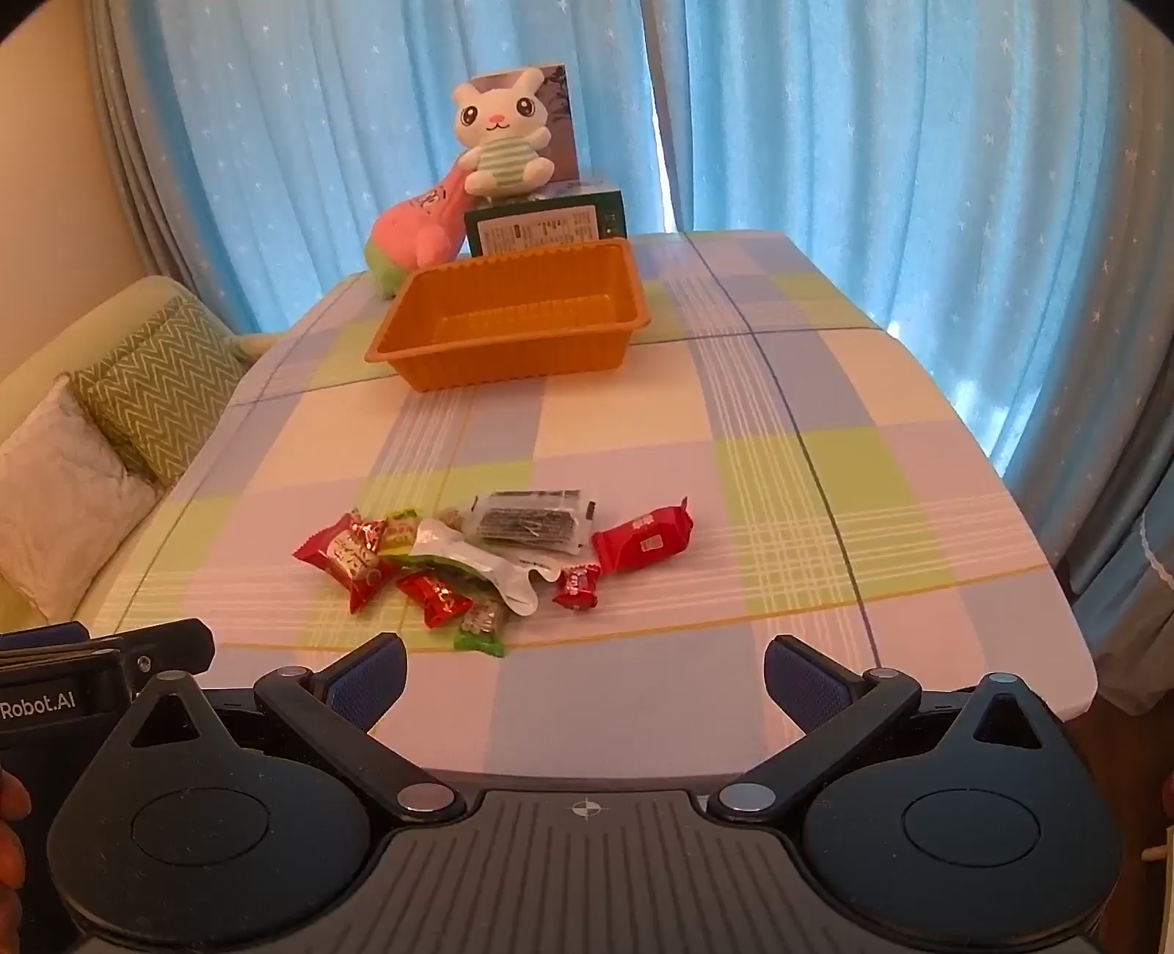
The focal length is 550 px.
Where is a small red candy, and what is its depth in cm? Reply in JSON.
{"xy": [658, 534], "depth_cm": 33.2}
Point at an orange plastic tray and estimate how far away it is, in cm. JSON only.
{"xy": [564, 310], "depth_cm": 61.9}
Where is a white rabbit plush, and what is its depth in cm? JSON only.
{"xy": [503, 130], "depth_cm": 56.8}
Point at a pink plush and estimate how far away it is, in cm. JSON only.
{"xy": [417, 233], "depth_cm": 67.9}
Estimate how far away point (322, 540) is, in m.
0.347
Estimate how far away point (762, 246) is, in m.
0.756
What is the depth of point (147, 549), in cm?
41.8
